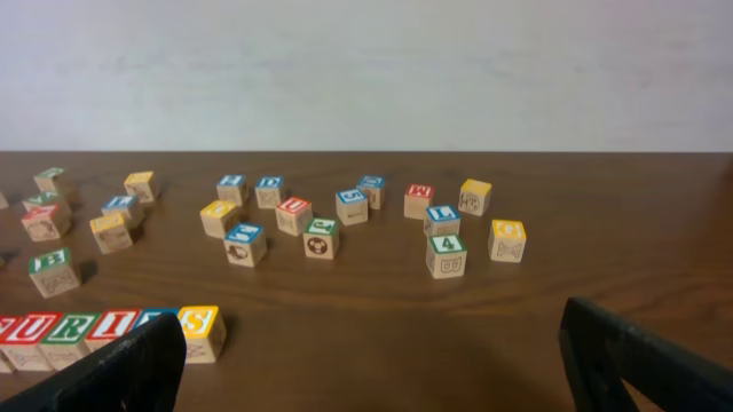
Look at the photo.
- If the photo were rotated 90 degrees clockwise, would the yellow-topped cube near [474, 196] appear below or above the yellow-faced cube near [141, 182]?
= below
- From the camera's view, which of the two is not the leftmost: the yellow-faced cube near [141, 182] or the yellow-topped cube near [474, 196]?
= the yellow-topped cube
